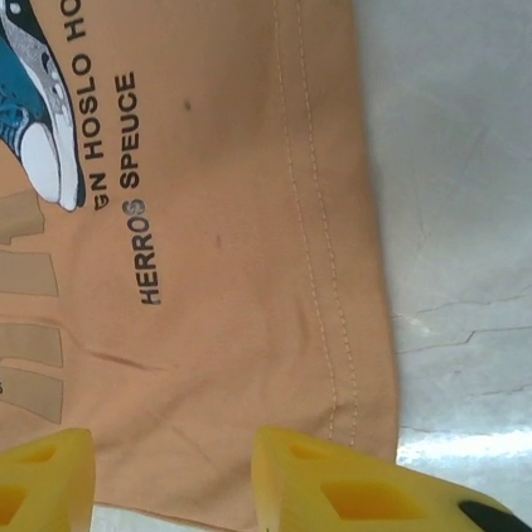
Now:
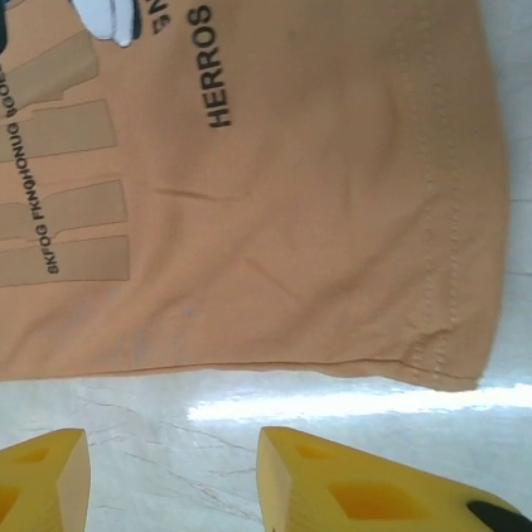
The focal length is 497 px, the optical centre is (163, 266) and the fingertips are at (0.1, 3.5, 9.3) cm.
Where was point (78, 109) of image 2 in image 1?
[25, 256]
